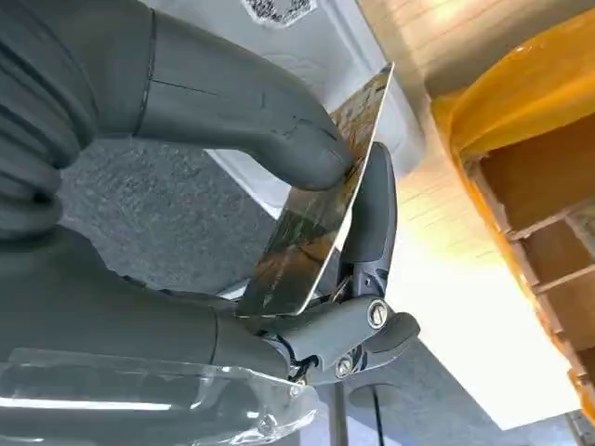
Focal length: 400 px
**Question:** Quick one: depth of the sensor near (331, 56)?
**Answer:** Estimated at 16.3 centimeters.

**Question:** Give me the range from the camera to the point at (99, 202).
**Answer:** It's roughly 119.8 centimeters from the lens.

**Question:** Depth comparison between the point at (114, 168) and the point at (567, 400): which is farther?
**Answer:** The point at (114, 168) is more distant.

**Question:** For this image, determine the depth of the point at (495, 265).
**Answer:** I'd estimate 27.9 centimeters.

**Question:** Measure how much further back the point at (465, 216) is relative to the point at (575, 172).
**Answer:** 10.5 centimeters behind.

